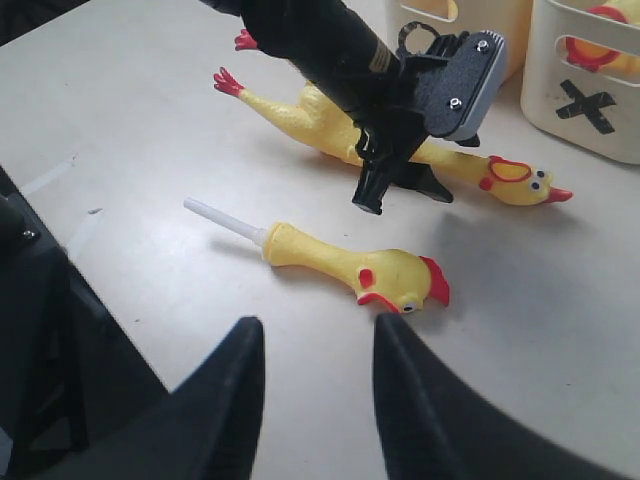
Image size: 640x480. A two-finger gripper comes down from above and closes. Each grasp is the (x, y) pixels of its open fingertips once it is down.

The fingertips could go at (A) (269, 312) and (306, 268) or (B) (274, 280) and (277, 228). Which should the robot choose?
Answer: B

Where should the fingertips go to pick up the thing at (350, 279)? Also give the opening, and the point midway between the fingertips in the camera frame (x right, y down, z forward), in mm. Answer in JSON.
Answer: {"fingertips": [[292, 281], [325, 240]], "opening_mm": 52, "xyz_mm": [-8, 38, 448]}

